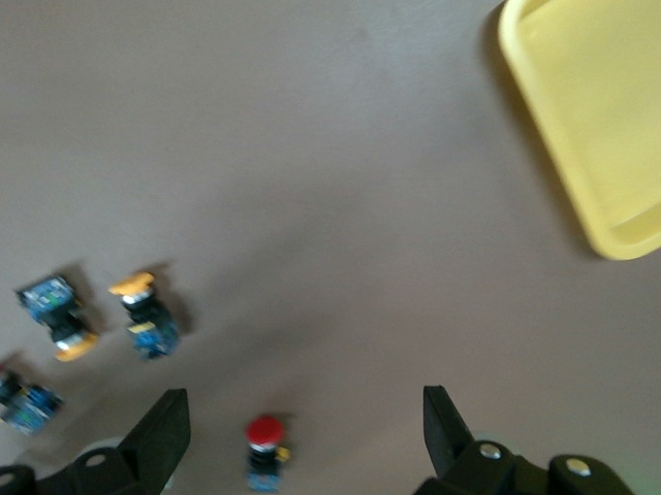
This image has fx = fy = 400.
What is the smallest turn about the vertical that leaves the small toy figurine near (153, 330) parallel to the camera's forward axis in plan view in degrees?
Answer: 16
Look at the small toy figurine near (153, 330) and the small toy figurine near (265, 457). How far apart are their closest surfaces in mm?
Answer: 119
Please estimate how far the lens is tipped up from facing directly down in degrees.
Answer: 16
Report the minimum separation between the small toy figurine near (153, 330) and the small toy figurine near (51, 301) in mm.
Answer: 45
